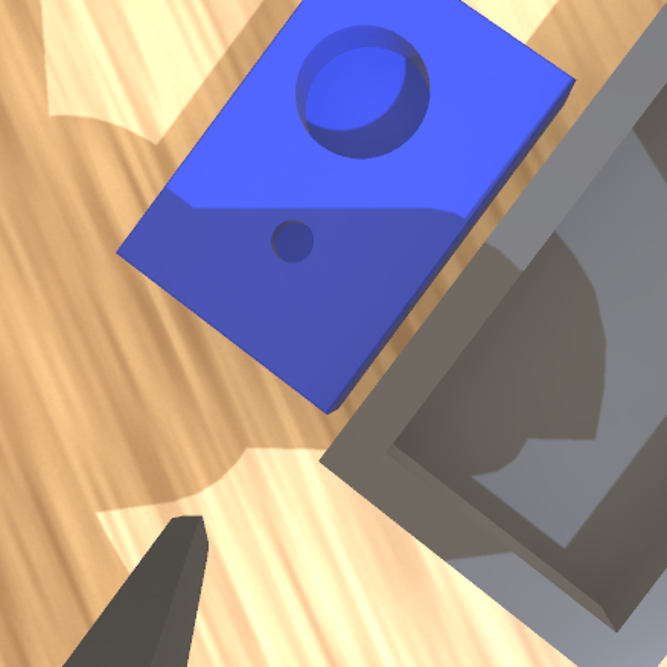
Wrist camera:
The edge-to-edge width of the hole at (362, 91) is 1.0 inches.
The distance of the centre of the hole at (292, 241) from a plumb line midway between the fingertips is 2.2 inches.
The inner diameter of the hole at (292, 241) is 0.3 inches.
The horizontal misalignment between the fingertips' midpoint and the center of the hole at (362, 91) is 3.0 inches.
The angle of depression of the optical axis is 82°.
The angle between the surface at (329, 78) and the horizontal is 0°.
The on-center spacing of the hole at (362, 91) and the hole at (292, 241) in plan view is 1.2 inches.
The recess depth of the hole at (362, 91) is 0.5 inches.
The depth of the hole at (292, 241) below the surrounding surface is 0.2 inches.
